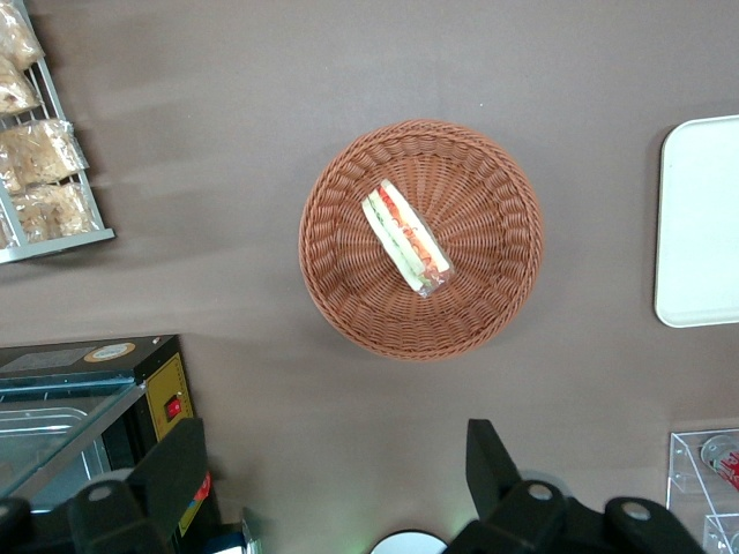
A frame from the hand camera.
1. Guess how far the cream tray seen at 698,218 is from the lens.
roughly 57.1 centimetres
2. The sandwich seen at 404,237 closer than 30 centimetres to the lens? True or false?
false
3. How far away does the round reddish-brown basket seen at 334,289 sit from the point where this was shot?
roughly 58.7 centimetres
4. Give the depth of the spot at pixel 655,27 relative to the camera.
roughly 52.3 centimetres
5. I'm trying to tell which is farther from the camera, the spot at pixel 530,455 or the spot at pixel 469,206.
the spot at pixel 530,455
